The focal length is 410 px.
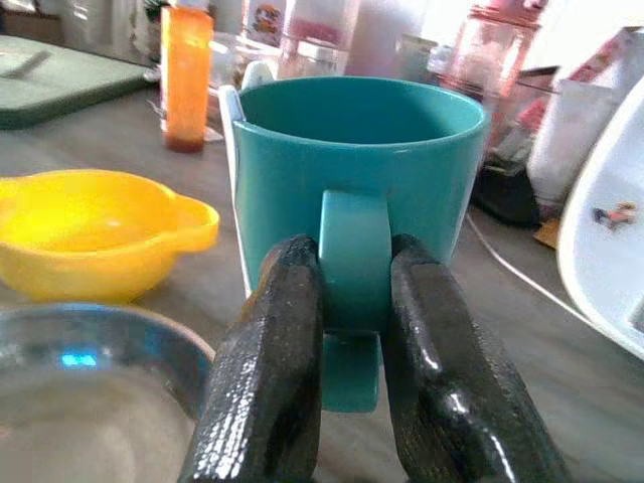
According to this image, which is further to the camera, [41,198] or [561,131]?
[561,131]

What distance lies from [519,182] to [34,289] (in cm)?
50.3

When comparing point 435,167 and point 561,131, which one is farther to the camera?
point 561,131

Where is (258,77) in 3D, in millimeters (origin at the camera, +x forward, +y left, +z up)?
(157, 24, 61)

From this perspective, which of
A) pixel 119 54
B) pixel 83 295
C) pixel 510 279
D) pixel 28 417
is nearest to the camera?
pixel 28 417

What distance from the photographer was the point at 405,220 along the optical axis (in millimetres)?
109

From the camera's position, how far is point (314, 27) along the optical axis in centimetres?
50.6

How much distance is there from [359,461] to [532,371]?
156 mm

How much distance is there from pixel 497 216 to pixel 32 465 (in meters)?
0.496

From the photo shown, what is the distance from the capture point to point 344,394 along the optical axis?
89 mm

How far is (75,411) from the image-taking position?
18.5 cm

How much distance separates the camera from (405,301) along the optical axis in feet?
0.229

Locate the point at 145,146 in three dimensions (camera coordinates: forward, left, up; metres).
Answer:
(0.491, 0.213, 0.107)

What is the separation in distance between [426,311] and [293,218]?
55 mm

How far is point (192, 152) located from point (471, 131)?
0.444 metres

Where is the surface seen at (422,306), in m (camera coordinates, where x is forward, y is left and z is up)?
(0.066, -0.016, -0.012)

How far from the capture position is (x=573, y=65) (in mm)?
499

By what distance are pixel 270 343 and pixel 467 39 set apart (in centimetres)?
47.5

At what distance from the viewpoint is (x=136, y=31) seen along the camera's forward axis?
0.970 metres

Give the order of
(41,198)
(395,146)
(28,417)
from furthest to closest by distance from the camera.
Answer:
(41,198)
(28,417)
(395,146)

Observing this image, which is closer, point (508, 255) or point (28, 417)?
point (28, 417)

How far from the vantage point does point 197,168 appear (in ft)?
1.519

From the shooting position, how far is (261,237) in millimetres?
127
